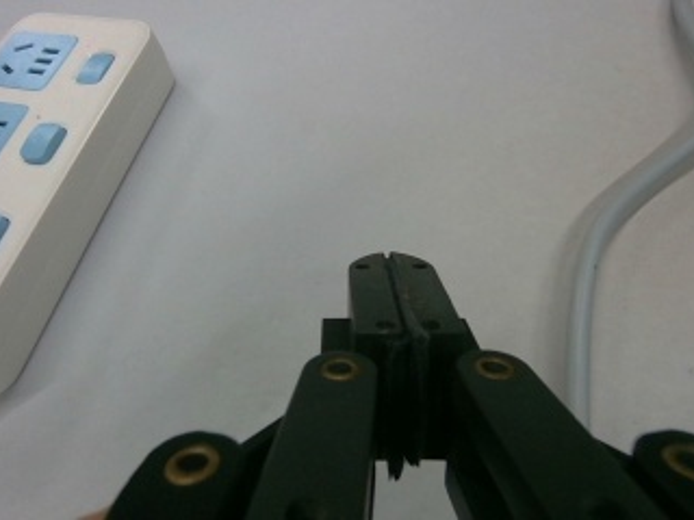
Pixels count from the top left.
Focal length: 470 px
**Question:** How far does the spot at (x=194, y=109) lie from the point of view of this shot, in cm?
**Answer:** 22.3

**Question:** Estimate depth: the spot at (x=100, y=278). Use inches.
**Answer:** 7.3

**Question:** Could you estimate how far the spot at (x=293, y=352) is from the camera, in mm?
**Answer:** 165

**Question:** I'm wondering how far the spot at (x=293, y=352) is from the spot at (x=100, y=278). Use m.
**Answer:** 0.084

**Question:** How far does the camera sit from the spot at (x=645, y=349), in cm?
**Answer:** 15.6

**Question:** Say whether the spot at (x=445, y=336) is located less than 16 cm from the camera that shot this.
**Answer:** yes

